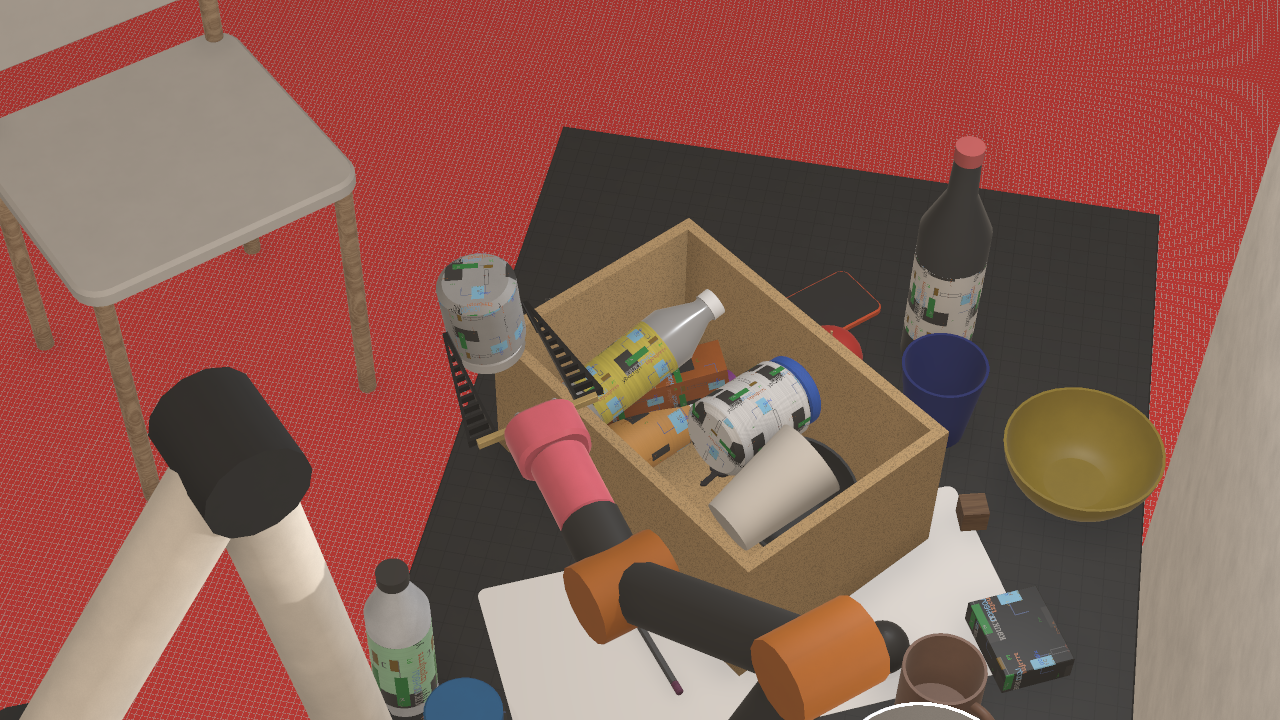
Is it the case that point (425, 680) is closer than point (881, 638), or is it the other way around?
point (881, 638)

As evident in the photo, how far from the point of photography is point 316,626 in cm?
147.1

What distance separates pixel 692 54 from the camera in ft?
12.672

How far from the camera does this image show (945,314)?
7.167 feet

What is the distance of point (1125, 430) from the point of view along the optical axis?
2.161 meters

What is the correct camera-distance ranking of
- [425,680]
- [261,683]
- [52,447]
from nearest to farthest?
[425,680] → [261,683] → [52,447]

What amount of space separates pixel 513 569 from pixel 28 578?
4.092 ft

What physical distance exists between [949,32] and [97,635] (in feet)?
9.391

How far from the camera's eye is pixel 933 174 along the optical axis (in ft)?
11.981

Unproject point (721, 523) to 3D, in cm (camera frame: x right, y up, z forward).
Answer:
(7.8, -15.7, 198.0)

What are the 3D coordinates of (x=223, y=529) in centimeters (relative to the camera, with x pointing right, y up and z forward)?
(-26.6, -10.8, 131.9)

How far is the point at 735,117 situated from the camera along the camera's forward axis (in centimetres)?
374.6

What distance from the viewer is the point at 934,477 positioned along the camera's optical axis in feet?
6.633

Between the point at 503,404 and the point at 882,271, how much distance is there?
1.648 feet

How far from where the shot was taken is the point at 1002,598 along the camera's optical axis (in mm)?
2022

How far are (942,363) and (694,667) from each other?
439 millimetres

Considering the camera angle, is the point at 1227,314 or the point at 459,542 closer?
the point at 459,542

